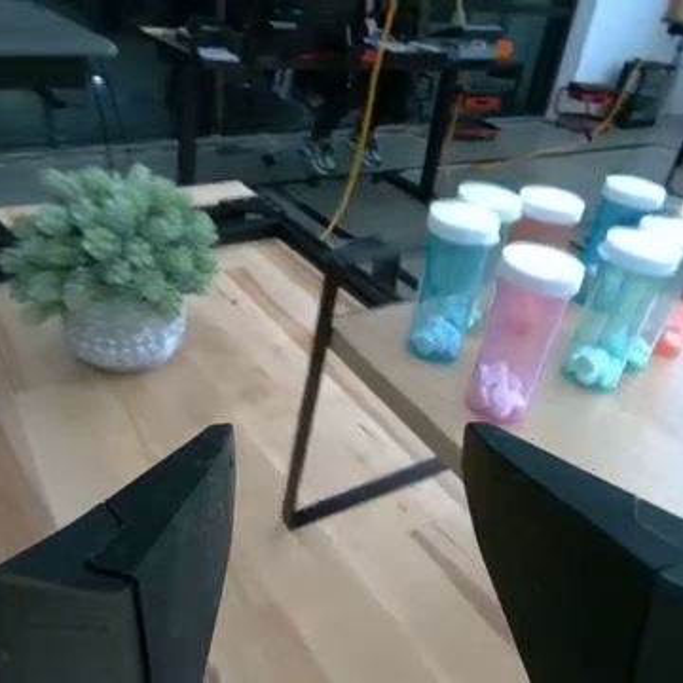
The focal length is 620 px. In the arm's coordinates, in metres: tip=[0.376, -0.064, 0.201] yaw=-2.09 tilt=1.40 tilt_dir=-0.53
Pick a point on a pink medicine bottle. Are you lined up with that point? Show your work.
Pink medicine bottle: pixel (539, 277)
Going straight down, the gripper lands: below the image
Error right in the image ~ 0.065 m
Error up in the image ~ 0.094 m
Image right, in the arm's axes = (cos(yaw), sin(yaw)) = (cos(-2.09), sin(-2.09)) = (-0.496, -0.868)
Image up, in the arm's axes = (-sin(yaw), cos(yaw)) = (0.868, -0.496)
Move = error right * image right + error up * image up = 0.065 * (-0.496, -0.868) + 0.094 * (0.868, -0.496) = (0.049, -0.103) m
New position = tip + move = (0.376, -0.064) + (0.049, -0.103) = (0.425, -0.167) m
Distance to move = sqrt(0.049**2 + (-0.103)**2) = 0.114 m
Lined up (within 0.02 m)? 0.114 >= 0.02, so no
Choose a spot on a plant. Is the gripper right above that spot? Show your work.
Plant: pixel (112, 245)
Going straight down, the gripper lands: below the image
Error right in the image ~ -0.126 m
Error up in the image ~ 0.287 m
Image right, in the arm's axes = (cos(yaw), sin(yaw)) = (cos(-2.09), sin(-2.09)) = (-0.496, -0.868)
Image up, in the arm's axes = (-sin(yaw), cos(yaw)) = (0.868, -0.496)
Move = error right * image right + error up * image up = -0.126 * (-0.496, -0.868) + 0.287 * (0.868, -0.496) = (0.312, -0.033) m
New position = tip + move = (0.376, -0.064) + (0.312, -0.033) = (0.688, -0.097) m
Distance to move = sqrt(0.312**2 + (-0.033)**2) = 0.314 m
Lined up (within 0.02 m)? 0.314 >= 0.02, so no
